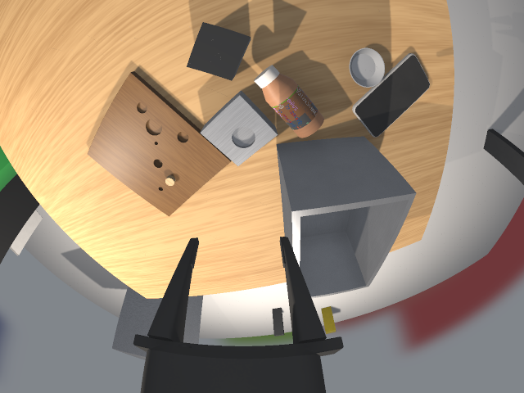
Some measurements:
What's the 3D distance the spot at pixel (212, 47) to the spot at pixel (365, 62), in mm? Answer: 200 mm
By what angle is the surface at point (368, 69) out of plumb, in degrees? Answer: 90°
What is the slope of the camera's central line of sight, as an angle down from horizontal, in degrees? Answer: 50°
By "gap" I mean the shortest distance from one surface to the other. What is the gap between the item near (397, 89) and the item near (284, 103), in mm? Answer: 53 mm
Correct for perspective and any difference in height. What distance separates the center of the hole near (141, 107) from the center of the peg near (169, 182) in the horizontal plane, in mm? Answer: 126 mm
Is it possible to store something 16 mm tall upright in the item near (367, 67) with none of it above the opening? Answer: no
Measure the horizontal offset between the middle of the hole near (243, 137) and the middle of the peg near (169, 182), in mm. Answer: 145 mm
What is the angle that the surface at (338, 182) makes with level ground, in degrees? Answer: 90°
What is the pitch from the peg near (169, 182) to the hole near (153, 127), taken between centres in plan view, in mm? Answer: 93 mm
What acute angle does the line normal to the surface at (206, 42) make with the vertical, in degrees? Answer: 0°
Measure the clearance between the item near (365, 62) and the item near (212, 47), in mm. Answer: 127 mm
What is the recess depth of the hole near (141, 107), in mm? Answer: 4 mm
